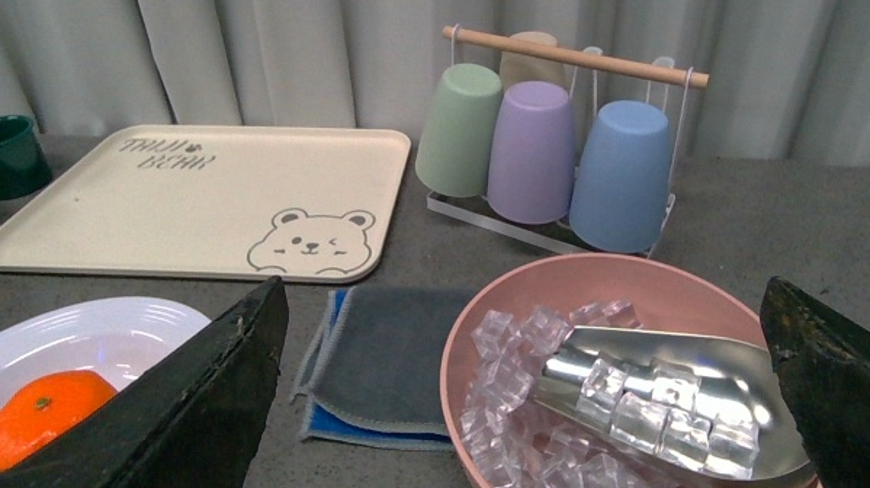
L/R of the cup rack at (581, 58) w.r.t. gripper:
right
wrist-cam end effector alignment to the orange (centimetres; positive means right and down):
-25, 23
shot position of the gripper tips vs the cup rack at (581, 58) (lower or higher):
lower
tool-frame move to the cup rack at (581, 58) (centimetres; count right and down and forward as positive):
9, 11, 41
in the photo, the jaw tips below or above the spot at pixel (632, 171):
below
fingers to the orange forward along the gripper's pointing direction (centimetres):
14
